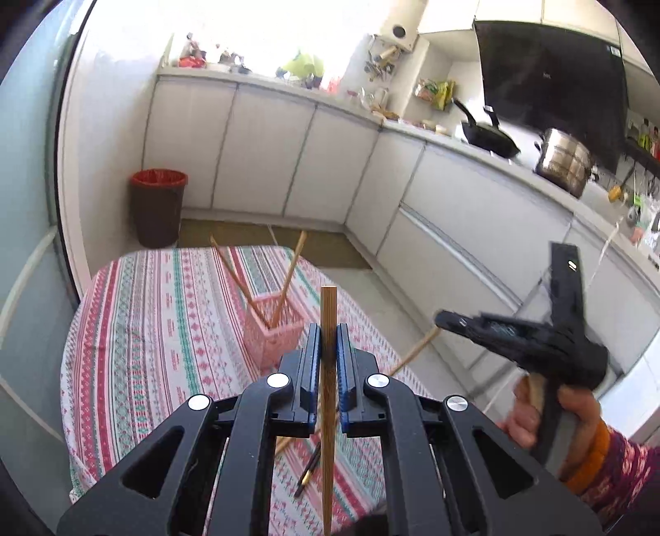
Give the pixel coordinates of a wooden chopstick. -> column 329, row 313
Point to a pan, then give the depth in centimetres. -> column 491, row 140, 86 cm
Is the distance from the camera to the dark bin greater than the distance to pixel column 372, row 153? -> No.
